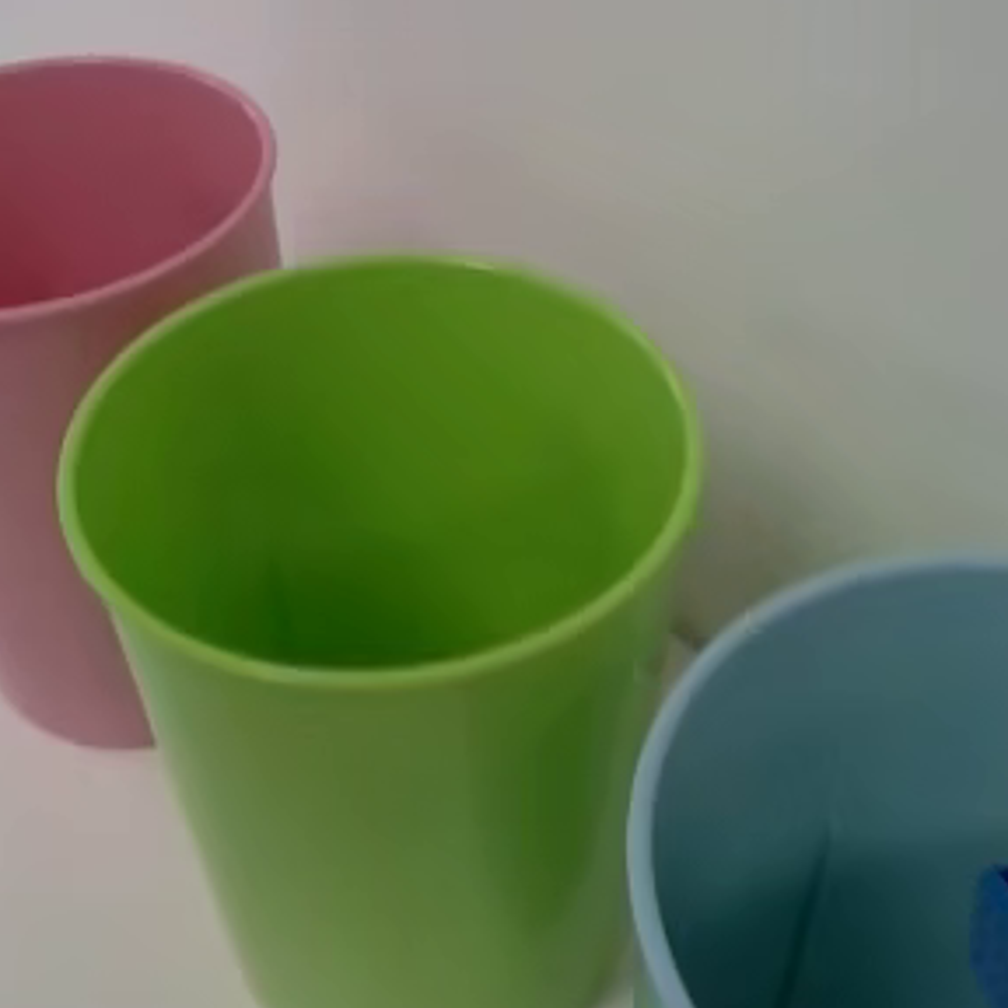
- For my depth test, please say which of the pink bin at pixel (19, 334) and the green bin at pixel (379, 698) is the farther object.
- The pink bin
- Width of the green bin at pixel (379, 698) greater than 0.3 meters? Write 1 for yes and 0 for no.
- 0
- How long do you think the green bin at pixel (379, 698) is?
- About 0.265 meters
